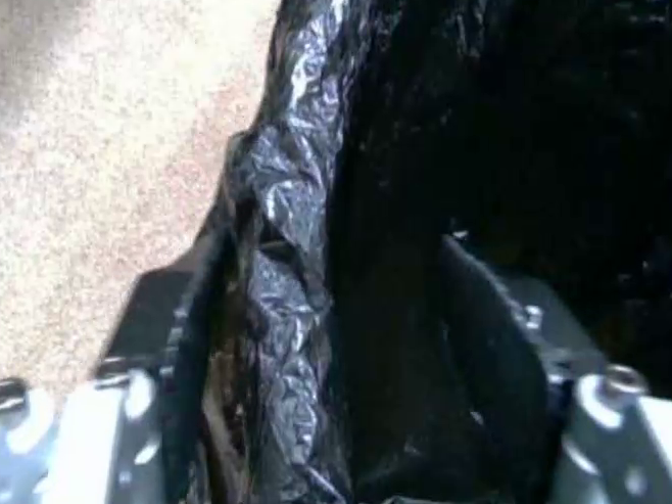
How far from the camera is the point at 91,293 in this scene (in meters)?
0.351

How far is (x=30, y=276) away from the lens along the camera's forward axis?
13.60 inches

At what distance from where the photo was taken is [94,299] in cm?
35.1

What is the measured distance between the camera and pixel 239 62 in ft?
1.428

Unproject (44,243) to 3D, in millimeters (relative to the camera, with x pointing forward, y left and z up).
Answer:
(354, 218, 5)

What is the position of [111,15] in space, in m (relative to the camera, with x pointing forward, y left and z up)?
(0.425, 0.197, 0.156)

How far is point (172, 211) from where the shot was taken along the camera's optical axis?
0.384 m

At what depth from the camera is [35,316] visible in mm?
338

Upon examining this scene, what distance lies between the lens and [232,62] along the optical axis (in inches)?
17.09

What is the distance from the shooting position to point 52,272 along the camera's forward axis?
34.9 centimetres

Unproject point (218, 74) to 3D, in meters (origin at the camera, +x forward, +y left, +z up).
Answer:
(0.428, 0.102, 0.115)

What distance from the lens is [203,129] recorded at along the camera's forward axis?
410 millimetres
